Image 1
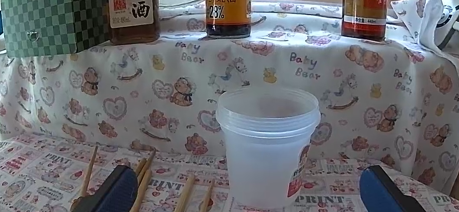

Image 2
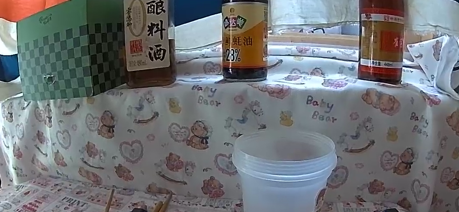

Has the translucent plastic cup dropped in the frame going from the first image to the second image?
yes
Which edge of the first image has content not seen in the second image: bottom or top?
bottom
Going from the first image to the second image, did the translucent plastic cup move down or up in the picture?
down
